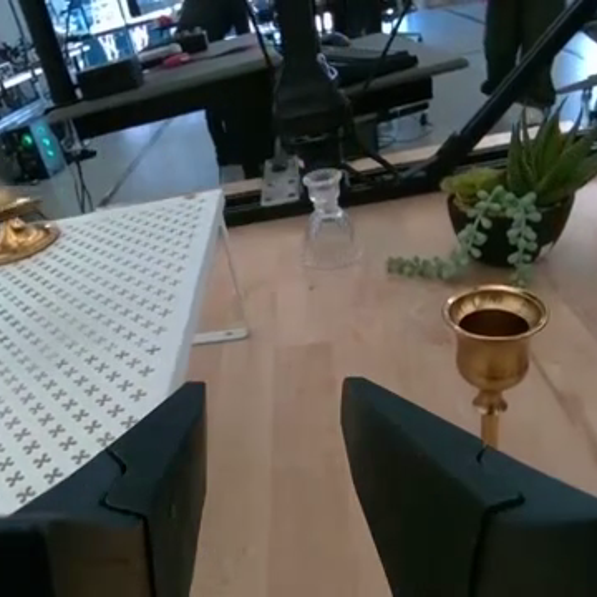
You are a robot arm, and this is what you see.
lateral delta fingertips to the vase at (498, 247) 22.8 cm to the right to line up with the vase at (498, 247).
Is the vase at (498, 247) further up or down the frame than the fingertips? In the frame, the vase at (498, 247) appears further up.
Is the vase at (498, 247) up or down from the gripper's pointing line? To aim directly at the vase at (498, 247), the end effector must shift, in its own frame, down.
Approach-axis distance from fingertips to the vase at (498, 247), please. That'd be 35.2 cm.
